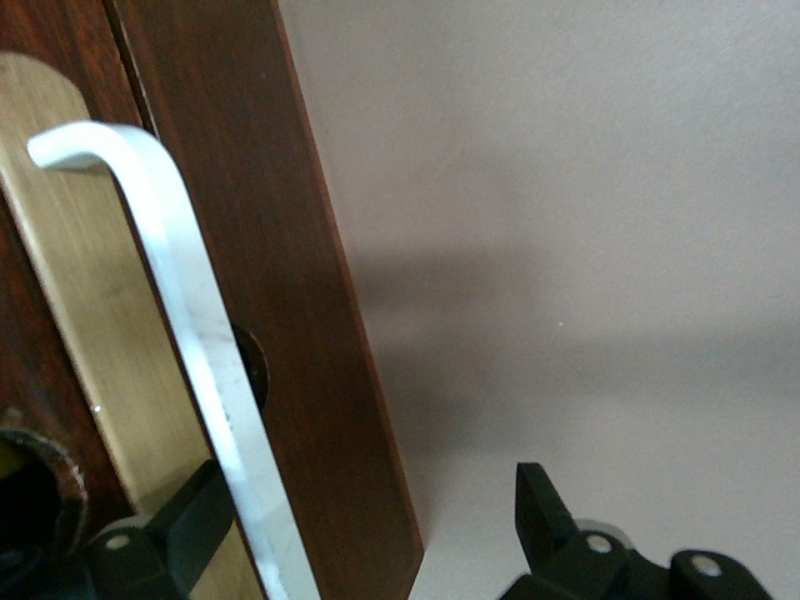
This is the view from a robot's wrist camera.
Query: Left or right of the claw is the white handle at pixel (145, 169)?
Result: Left
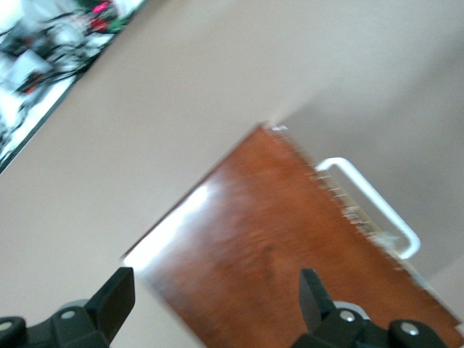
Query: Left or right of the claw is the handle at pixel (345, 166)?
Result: Right
